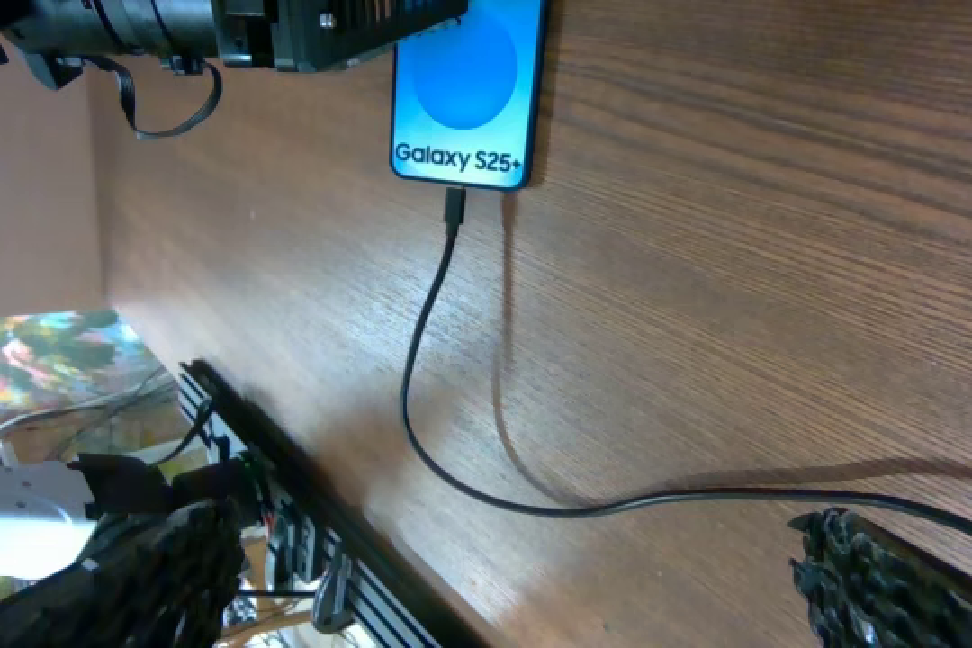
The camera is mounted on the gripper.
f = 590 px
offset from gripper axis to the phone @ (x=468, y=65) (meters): left: 0.024 and up: 0.067
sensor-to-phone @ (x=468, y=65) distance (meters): 0.288
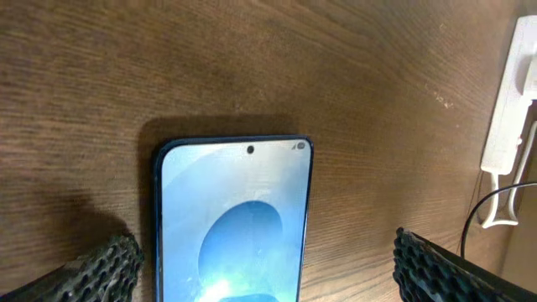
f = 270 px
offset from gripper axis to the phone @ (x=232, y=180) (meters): left: 0.014 and up: 0.014
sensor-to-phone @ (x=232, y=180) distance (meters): 0.109
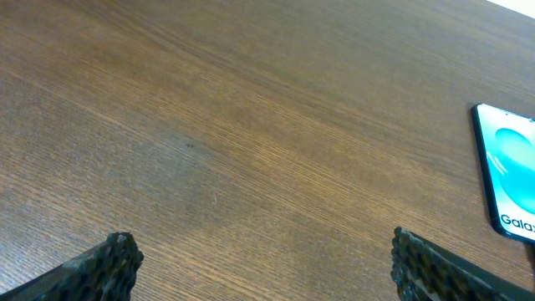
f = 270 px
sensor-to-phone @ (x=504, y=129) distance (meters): 0.294
